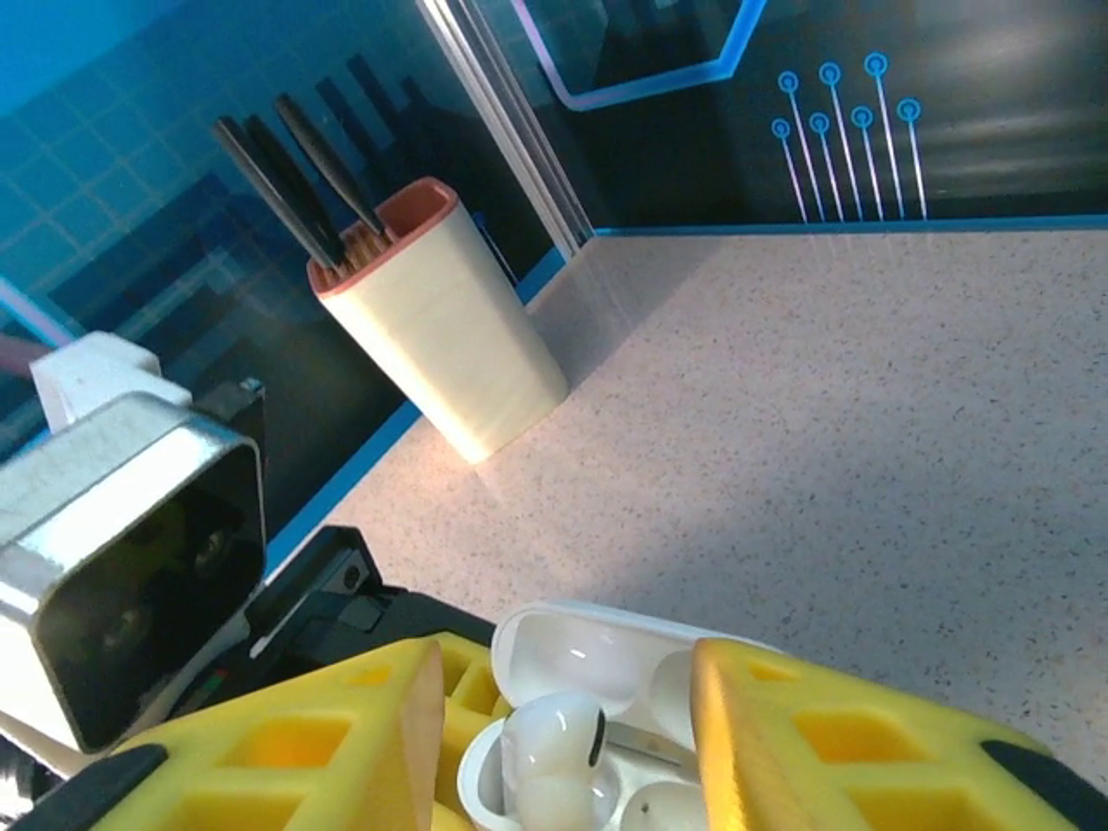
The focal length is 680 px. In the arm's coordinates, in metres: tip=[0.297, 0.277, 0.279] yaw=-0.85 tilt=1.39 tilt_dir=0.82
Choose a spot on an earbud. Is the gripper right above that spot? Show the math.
Earbud: at (551, 740)
Going straight down, the gripper lands at: (653, 767)
Gap right in the picture ~ -0.013 m
Gap up in the picture ~ 0.003 m
Picture right, in the arm's axes = (cos(yaw), sin(yaw)) = (cos(-0.85), sin(-0.85)) = (0.660, -0.751)
Picture up, in the arm's axes = (-sin(yaw), cos(yaw)) = (0.751, 0.660)
Move = gap right * picture right + gap up * picture up = -0.013 * (0.660, -0.751) + 0.003 * (0.751, 0.660) = (-0.006, 0.012) m
Goal = tip + move = (0.297, 0.277) + (-0.006, 0.012) = (0.291, 0.289) m
Distance to move = sqrt((-0.006)**2 + 0.012**2) = 0.013 m
Lined up (within 0.02 m)? 0.013 < 0.02, so yes
